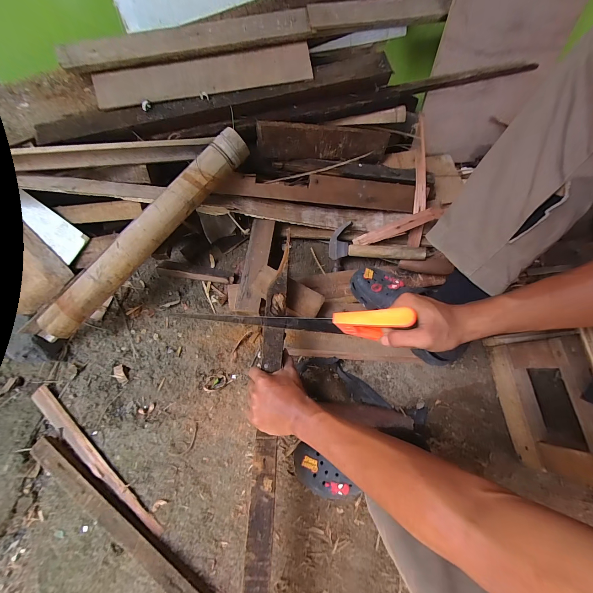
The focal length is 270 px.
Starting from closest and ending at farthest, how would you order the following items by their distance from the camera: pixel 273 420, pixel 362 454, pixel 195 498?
pixel 362 454 → pixel 273 420 → pixel 195 498

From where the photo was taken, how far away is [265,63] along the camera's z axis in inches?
22.42

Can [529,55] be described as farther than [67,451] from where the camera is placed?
Yes

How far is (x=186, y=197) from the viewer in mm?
541

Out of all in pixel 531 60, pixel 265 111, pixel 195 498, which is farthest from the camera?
pixel 531 60

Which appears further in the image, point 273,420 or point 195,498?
point 195,498

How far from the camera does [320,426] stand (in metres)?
0.361

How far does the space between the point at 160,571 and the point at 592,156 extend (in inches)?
34.71

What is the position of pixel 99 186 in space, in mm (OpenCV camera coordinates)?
(-417, -232, 578)

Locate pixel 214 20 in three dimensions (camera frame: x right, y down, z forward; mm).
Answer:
(-159, -536, 530)

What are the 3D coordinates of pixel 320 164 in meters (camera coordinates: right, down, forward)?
(0.057, -0.305, 0.634)

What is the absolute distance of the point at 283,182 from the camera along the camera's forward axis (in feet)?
2.111

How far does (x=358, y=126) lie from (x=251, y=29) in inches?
11.38

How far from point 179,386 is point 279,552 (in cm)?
37.1

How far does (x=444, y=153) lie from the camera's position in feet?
2.536

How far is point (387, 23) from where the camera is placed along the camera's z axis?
1.857 feet

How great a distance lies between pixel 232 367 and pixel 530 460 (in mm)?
632

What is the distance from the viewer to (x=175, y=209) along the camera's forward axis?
0.540 meters

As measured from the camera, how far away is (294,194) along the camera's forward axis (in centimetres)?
62.6

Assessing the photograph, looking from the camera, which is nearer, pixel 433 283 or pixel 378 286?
pixel 378 286

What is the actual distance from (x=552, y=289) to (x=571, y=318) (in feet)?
0.131

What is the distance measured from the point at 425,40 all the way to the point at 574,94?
1.559ft

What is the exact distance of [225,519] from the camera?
0.519m
